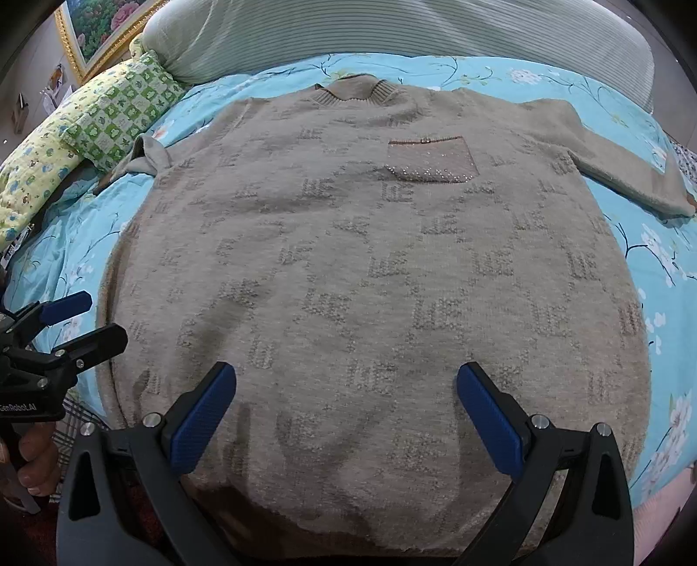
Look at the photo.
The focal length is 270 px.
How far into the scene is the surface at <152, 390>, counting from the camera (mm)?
125
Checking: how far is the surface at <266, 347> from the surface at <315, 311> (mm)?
33
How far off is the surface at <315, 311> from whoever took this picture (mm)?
143
